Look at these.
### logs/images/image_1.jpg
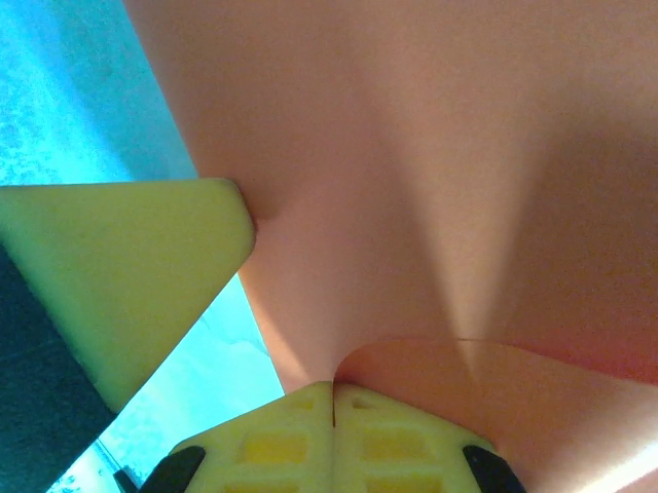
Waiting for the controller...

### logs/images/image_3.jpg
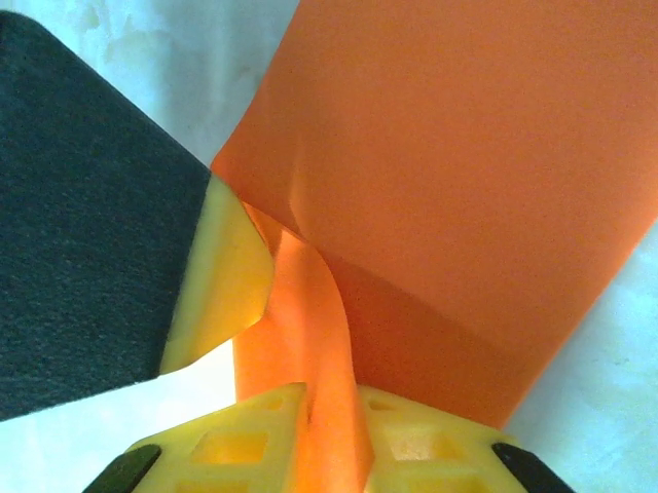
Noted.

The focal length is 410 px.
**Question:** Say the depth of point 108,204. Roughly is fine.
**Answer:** 6 cm

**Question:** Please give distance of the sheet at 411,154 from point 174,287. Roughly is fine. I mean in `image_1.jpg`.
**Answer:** 4 cm

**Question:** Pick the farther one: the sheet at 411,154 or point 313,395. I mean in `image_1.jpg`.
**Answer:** point 313,395

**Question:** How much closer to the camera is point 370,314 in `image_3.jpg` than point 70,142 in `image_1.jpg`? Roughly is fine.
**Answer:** 7 cm

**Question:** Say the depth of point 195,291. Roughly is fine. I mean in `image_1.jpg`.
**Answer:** 7 cm

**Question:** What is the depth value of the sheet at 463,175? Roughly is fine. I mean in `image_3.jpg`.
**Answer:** 9 cm

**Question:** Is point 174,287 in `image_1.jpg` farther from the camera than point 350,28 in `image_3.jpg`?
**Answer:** nope

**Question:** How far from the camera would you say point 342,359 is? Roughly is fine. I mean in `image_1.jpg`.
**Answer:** 9 cm

